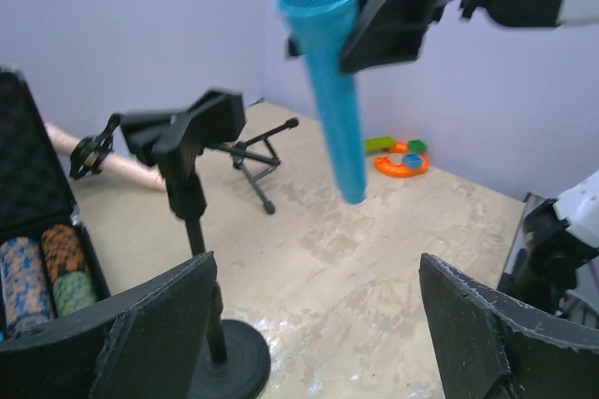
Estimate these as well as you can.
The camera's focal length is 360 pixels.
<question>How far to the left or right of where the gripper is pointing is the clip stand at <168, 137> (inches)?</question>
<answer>3.6 inches left</answer>
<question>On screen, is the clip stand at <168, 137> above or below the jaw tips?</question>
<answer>above</answer>
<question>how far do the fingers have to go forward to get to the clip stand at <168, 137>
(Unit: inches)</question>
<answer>3.5 inches</answer>
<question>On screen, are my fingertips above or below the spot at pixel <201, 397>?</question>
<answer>above</answer>
